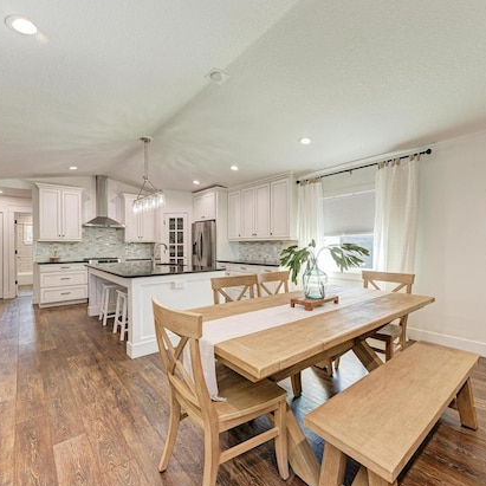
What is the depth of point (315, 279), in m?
2.14
